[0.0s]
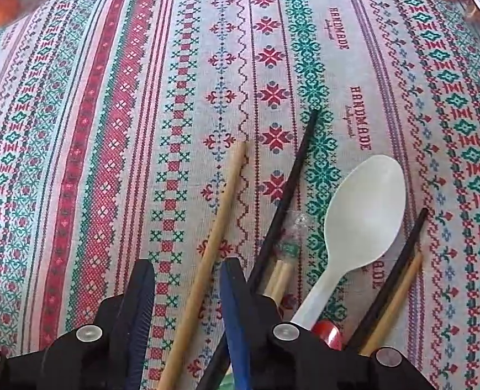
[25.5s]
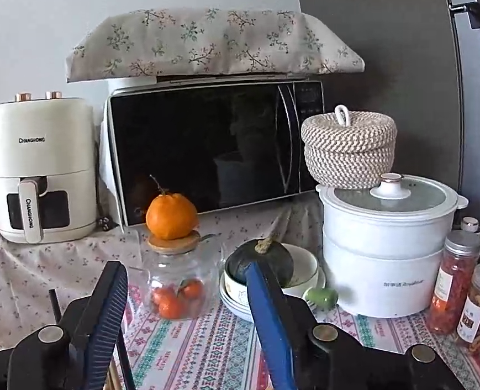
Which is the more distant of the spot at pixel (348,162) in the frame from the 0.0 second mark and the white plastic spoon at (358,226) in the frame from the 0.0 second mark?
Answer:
The spot at pixel (348,162) in the frame from the 0.0 second mark.
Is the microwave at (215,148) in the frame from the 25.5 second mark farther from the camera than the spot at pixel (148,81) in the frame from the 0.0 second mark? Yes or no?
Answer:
Yes.
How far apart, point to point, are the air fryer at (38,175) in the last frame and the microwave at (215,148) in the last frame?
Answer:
About 0.344 m.
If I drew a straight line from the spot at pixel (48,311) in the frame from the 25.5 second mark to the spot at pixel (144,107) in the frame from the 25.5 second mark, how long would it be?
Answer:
About 0.466 m.
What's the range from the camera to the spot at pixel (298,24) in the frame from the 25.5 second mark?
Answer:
About 0.629 m.
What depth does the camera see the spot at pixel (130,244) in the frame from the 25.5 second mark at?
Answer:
About 0.652 m.
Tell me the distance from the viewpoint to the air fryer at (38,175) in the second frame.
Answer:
About 0.557 m.
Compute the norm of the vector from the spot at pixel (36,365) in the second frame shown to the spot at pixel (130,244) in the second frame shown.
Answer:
About 0.624 m.
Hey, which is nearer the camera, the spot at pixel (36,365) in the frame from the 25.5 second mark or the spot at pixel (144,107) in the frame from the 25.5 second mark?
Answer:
The spot at pixel (36,365) in the frame from the 25.5 second mark.
